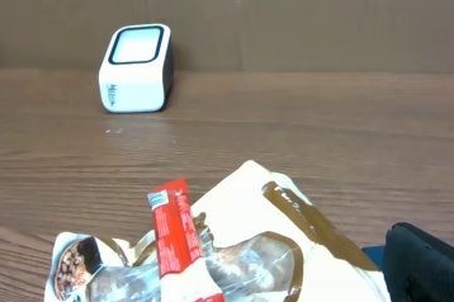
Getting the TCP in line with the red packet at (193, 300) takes 0 inches to the right and 4 inches down.
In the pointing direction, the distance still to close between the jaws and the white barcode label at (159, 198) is 7 inches.
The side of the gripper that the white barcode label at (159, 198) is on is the left.
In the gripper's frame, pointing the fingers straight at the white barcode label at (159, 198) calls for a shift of 1 inch to the left and 5 inches down.
